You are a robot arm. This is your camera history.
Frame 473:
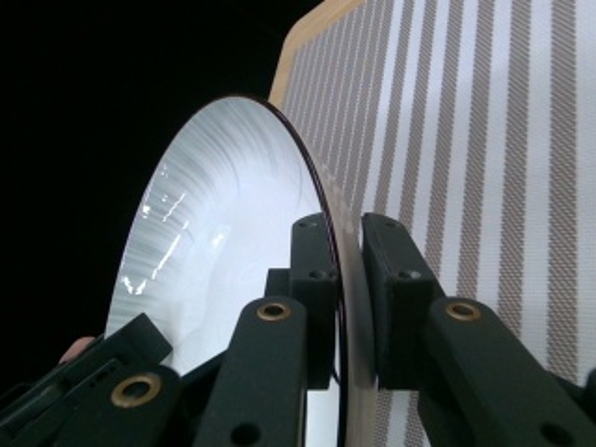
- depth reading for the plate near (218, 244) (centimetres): 20.5
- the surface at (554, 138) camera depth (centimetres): 19.4
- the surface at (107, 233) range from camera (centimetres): 90.3
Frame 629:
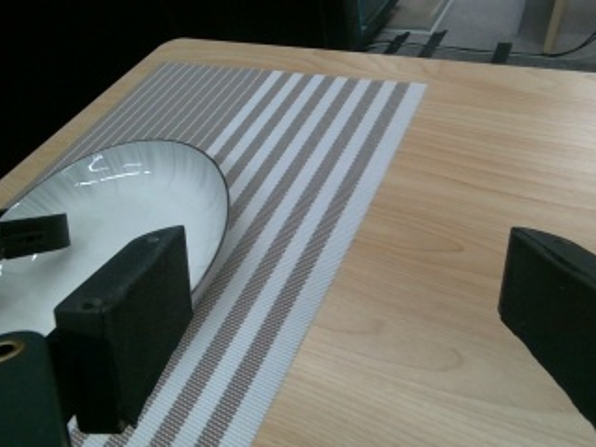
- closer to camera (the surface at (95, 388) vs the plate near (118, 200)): surface at (95, 388)
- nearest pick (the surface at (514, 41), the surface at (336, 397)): surface at (336, 397)
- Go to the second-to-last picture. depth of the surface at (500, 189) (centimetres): 20.9
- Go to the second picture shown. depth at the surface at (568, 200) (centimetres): 23.1
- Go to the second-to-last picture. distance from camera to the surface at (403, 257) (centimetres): 8.3
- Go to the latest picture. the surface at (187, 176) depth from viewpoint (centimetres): 29.7
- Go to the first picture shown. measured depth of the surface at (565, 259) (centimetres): 17.4
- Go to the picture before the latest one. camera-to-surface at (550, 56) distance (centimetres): 20.9
